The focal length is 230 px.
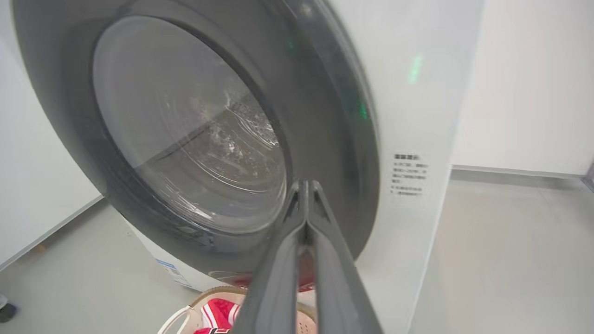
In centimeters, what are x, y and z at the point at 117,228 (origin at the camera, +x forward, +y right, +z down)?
(93.0, -75.2, 18.8)

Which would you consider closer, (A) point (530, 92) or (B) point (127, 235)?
(A) point (530, 92)

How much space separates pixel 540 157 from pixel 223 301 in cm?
94.6

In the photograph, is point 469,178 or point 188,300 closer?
point 188,300

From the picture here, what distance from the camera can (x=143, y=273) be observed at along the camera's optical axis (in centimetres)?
70.1

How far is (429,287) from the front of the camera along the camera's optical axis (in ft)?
1.731

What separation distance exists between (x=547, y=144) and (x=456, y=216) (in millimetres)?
321

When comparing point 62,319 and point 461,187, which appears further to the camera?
point 461,187

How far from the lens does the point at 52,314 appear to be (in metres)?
0.611

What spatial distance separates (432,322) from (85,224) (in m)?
1.372

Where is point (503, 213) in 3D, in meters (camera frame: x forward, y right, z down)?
(0.673, 0.636, 0.091)

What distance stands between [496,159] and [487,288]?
420mm

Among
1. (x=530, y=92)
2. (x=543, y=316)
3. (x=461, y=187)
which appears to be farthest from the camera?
(x=461, y=187)

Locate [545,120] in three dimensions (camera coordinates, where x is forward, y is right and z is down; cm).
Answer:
(58.9, 68.6, -17.6)

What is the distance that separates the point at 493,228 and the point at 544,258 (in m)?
0.129

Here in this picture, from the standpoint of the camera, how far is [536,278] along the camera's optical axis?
49.6 cm

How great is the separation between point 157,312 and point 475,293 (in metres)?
0.785

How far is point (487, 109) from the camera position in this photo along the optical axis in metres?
0.634

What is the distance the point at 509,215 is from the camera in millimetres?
661

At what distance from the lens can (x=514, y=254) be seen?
1.827 ft

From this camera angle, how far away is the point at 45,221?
873 millimetres

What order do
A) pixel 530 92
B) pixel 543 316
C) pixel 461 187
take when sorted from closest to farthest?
pixel 543 316 → pixel 530 92 → pixel 461 187

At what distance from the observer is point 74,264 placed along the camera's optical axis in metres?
0.782
